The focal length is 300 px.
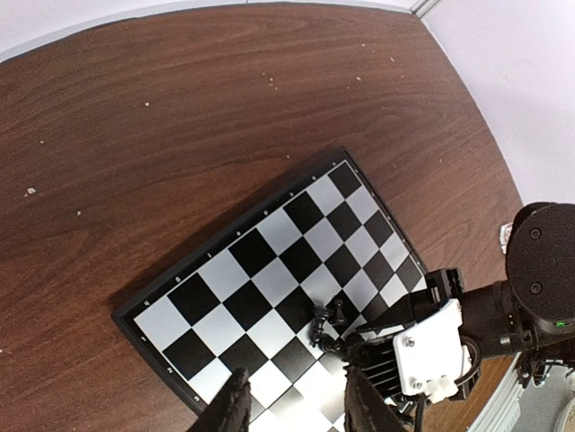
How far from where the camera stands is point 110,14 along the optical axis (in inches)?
10.25

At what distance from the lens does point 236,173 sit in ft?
0.921

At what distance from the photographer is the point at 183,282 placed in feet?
0.734

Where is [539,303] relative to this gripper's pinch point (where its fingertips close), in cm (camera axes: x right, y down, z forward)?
(11.4, -1.6, 1.5)

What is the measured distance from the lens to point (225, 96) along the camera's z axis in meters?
0.294

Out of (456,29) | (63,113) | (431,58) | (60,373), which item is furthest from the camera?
(456,29)

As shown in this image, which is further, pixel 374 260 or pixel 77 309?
pixel 374 260

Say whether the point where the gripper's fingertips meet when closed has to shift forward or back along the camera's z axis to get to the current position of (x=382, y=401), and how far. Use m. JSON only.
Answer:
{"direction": "back", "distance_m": 0.023}

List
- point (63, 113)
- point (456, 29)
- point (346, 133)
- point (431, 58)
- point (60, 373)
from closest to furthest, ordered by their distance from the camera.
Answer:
point (60, 373), point (63, 113), point (346, 133), point (431, 58), point (456, 29)

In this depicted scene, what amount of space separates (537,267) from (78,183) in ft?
1.079

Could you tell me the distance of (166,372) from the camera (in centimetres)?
20.2

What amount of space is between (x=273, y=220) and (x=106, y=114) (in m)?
0.192

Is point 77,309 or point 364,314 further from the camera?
point 364,314

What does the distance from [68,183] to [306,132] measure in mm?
248

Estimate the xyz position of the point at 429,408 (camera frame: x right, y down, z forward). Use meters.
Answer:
(0.172, 0.235, 0.314)

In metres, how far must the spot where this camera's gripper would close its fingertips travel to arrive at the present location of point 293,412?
0.180

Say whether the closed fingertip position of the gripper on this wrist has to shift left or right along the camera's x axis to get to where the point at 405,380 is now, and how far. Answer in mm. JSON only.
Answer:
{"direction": "right", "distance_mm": 59}

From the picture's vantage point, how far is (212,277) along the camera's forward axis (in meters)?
0.234

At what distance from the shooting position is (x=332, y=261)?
0.925 feet

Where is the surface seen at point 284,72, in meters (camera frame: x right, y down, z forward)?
(-0.014, -0.183, 0.333)

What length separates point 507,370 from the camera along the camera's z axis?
1.317ft

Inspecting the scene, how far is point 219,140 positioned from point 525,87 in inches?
24.70

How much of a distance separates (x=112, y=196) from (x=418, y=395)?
271mm

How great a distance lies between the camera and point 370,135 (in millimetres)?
365

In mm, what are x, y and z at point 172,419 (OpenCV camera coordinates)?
(-105, 164, 205)

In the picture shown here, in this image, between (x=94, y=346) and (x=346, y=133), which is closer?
(x=94, y=346)

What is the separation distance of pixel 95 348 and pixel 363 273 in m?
0.255
